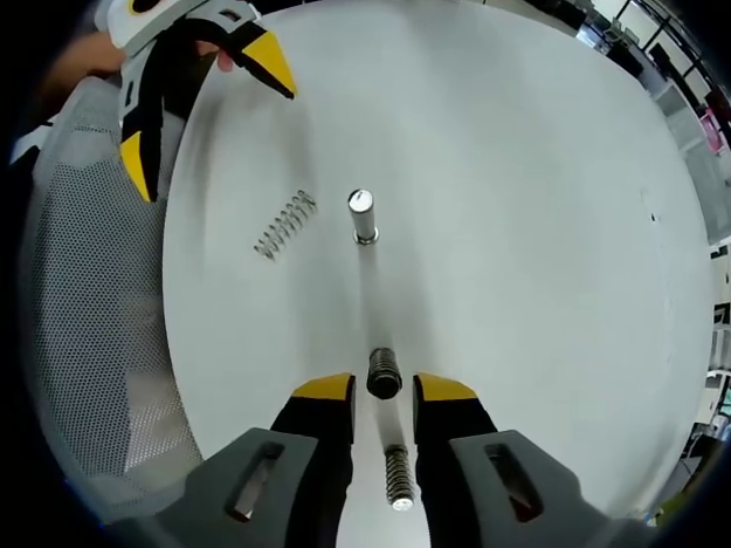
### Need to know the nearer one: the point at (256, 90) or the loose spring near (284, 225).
loose spring near (284, 225)

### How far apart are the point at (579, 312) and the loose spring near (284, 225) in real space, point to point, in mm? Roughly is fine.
249

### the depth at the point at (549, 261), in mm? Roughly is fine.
158

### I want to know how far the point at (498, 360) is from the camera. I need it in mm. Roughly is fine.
149

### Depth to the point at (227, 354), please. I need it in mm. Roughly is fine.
157

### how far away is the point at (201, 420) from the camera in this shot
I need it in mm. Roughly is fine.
150

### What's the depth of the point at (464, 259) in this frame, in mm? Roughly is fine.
161

